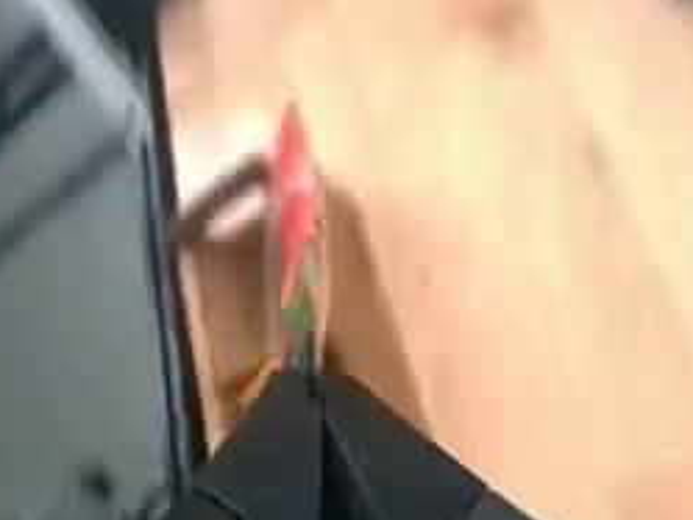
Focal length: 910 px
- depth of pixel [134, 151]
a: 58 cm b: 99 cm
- a: 58 cm
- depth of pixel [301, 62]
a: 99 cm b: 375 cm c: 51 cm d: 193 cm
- c: 51 cm
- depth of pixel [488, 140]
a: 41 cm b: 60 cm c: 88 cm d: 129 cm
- a: 41 cm
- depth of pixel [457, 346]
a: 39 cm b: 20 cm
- a: 39 cm
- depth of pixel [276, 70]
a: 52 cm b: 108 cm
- a: 52 cm
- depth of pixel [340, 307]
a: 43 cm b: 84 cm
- a: 43 cm
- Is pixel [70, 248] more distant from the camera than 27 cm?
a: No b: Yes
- b: Yes
